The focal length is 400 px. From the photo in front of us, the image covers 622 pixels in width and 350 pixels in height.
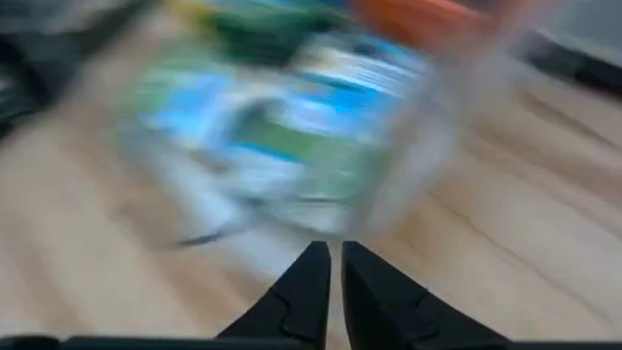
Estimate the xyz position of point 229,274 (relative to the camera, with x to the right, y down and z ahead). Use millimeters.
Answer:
(-78, 96, 380)

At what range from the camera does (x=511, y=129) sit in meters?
0.376

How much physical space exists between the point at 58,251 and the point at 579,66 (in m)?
0.576

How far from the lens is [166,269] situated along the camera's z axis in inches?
15.76

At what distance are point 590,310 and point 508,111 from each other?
7.25 inches

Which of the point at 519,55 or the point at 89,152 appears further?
the point at 89,152

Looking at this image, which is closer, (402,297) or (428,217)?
(402,297)

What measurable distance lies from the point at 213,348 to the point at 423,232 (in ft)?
1.103

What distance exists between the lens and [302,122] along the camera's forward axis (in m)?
0.218

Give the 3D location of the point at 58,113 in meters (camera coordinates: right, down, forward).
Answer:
(-0.368, -0.089, 0.569)

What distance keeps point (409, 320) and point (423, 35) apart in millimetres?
225

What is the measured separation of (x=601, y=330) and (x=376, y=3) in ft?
0.900

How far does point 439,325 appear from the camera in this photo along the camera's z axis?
6.2 centimetres

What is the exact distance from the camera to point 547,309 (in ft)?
0.985

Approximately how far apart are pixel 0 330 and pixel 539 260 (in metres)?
0.536

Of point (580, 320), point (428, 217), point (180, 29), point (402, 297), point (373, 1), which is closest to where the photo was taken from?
point (402, 297)

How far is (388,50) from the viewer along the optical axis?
23.6 cm

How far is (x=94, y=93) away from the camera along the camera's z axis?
56.8 centimetres

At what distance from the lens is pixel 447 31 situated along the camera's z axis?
23.7 cm

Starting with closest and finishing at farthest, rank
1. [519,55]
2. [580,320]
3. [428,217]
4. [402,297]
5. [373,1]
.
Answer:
[402,297] < [373,1] < [580,320] < [428,217] < [519,55]

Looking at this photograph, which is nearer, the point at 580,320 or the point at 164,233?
the point at 580,320

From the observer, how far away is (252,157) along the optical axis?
219 millimetres

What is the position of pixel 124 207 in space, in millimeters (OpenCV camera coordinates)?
(-215, 38, 452)
